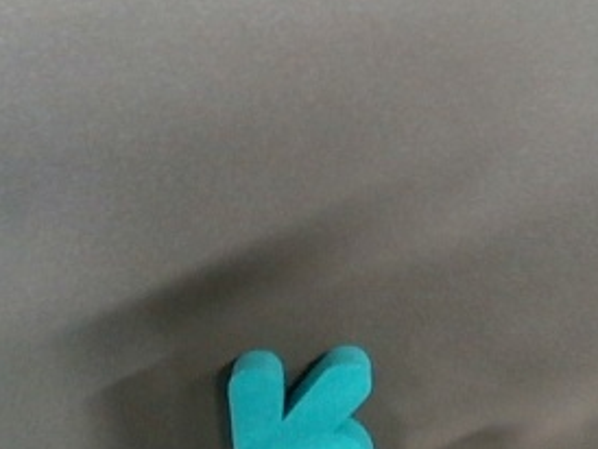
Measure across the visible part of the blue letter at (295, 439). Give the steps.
Real size: about 2.5 cm
Opposite edges: (234, 442), (370, 436)
Size in pixels = sqrt((370 - 234)^2 + (442 - 436)^2) = 136 px
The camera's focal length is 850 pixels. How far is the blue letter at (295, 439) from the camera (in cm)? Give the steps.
Depth = focal length * real size / size in pixels = 850 * 2.5 / 136 = 15.6 cm
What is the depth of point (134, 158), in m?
0.147
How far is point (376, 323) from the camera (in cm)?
15.6
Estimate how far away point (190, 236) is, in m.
0.151
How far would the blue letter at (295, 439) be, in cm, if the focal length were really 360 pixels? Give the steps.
Depth = focal length * real size / size in pixels = 360 * 2.5 / 136 = 6.6 cm
